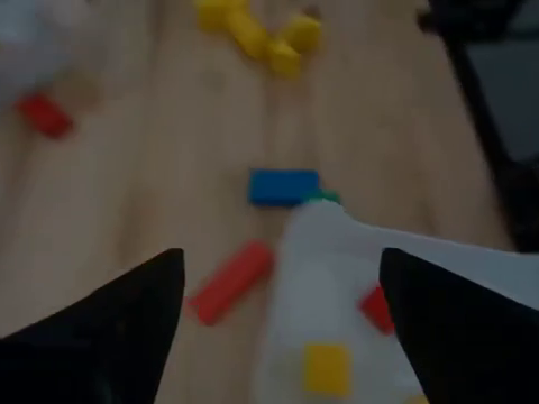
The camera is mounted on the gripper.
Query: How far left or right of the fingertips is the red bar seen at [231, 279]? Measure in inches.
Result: 1.1 inches left
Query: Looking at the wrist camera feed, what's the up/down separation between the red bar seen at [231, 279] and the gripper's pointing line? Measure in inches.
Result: 3.9 inches down
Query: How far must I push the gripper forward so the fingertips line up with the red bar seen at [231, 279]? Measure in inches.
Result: 6.2 inches
